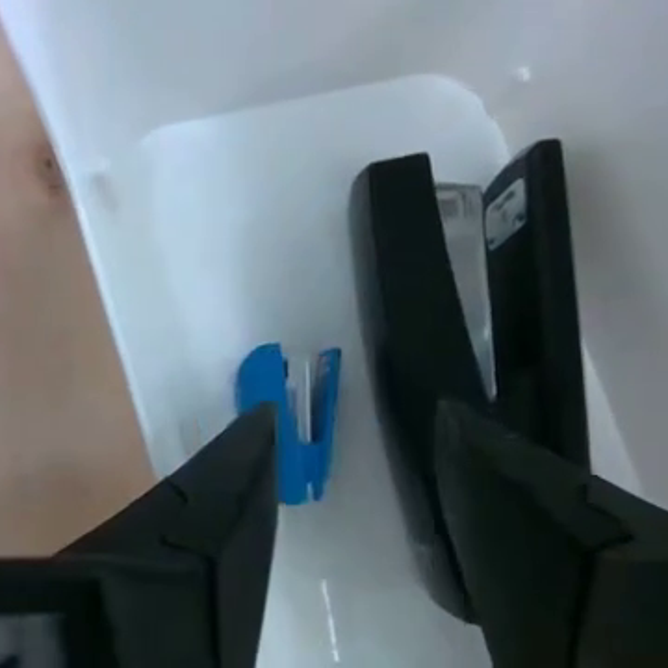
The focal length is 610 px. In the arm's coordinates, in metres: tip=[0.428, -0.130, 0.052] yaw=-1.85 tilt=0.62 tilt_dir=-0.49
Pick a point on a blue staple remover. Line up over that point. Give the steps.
Blue staple remover: pixel (297, 383)
Where the gripper would land: (329, 449)
Gap right in the image ≈ -0.009 m
Gap up in the image ≈ 0.016 m
Image right, in the arm's axes = (cos(yaw), sin(yaw)) = (cos(-1.85), sin(-1.85)) = (-0.276, -0.961)
Image up, in the arm's axes = (-sin(yaw), cos(yaw)) = (0.961, -0.276)
Move = gap right × image right + gap up × image up = -0.009 × (-0.276, -0.961) + 0.016 × (0.961, -0.276) = (0.018, 0.004) m
Target = tip + move = (0.428, -0.130) + (0.018, 0.004) = (0.446, -0.126) m
Distance to move = √(0.018² + 0.004²) = 0.018 m
Lined up before the move (within 0.02 m)? 0.018 < 0.02, so yes
